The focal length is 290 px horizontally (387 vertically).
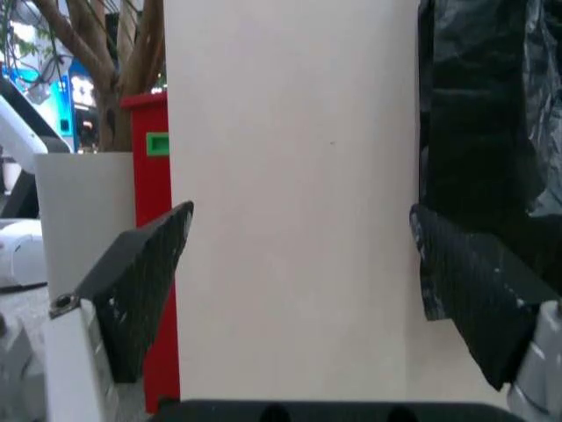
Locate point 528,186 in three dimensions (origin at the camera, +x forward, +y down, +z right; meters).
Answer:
(0.363, -0.026, 0.320)

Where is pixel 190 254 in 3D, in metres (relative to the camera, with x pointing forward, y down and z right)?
(0.492, 0.053, -0.152)

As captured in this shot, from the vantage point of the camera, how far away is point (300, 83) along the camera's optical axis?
0.44 metres

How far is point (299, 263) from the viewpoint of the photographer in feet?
1.54

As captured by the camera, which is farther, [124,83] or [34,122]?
[34,122]

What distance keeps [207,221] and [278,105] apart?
18.5 centimetres

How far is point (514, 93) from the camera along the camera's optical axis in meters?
0.36

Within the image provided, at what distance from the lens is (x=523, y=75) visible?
1.165 feet

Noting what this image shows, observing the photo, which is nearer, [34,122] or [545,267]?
[545,267]

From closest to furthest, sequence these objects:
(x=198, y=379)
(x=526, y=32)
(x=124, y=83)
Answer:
(x=526, y=32) < (x=198, y=379) < (x=124, y=83)

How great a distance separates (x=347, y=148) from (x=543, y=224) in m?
0.26

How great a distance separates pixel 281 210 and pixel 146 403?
49.2 centimetres

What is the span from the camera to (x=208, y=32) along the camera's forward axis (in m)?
0.45

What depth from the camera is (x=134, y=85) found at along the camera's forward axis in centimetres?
81.3

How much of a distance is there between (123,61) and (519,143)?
3.029 feet

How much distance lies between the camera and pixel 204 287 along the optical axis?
49.4 centimetres

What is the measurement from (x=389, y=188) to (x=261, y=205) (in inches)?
7.98

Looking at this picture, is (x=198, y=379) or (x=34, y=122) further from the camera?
(x=34, y=122)

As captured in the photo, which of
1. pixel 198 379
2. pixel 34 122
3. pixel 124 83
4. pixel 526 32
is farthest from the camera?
pixel 34 122

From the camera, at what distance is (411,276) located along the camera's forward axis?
1.477ft

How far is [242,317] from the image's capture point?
1.614 feet

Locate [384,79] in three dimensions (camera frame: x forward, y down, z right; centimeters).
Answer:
(42.6, -15.0, 15.9)

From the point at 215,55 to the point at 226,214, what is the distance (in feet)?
0.63
